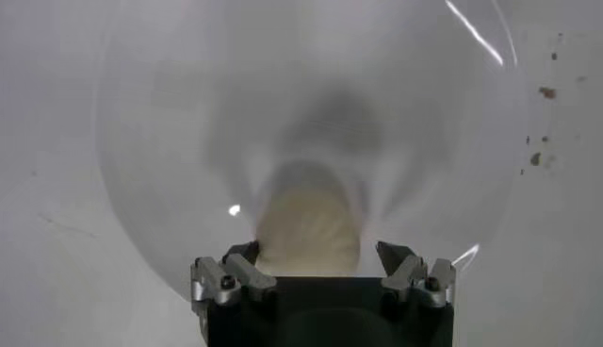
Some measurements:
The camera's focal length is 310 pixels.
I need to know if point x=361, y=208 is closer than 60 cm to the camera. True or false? true
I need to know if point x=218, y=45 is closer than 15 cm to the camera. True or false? false
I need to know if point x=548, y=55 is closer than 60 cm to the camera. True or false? true
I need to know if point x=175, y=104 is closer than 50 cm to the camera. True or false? true
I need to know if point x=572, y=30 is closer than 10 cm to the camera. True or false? false
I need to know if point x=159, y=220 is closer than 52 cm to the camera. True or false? true
